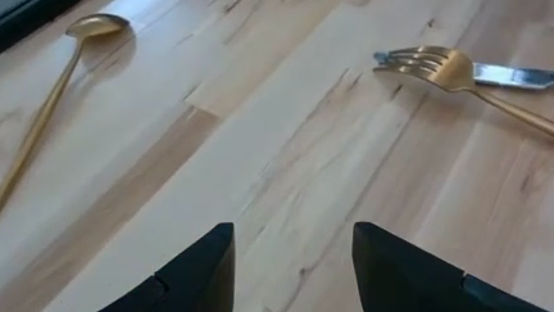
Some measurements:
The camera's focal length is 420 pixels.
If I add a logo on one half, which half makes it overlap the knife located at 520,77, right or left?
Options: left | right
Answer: right
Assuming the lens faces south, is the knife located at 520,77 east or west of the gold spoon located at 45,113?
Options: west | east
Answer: west
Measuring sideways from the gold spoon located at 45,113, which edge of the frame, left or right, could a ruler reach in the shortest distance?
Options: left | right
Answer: left
